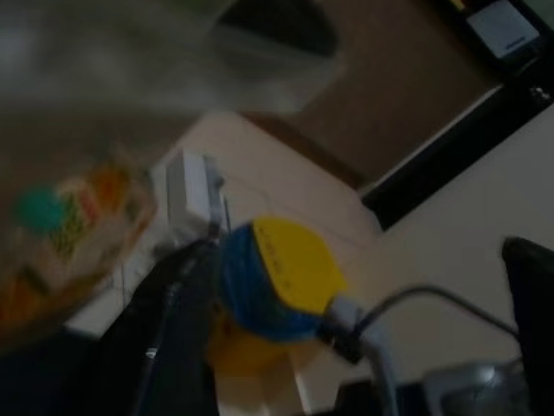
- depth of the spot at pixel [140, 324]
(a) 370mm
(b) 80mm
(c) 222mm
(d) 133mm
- b
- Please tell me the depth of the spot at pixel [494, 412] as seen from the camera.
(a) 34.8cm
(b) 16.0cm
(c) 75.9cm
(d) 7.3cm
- a
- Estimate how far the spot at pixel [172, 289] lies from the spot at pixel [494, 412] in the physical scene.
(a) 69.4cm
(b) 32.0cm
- b
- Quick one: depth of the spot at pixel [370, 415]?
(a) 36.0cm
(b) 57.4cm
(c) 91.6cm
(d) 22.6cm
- a
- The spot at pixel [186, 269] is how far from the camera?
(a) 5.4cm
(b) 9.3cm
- b
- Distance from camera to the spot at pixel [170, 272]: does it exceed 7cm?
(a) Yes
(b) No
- a
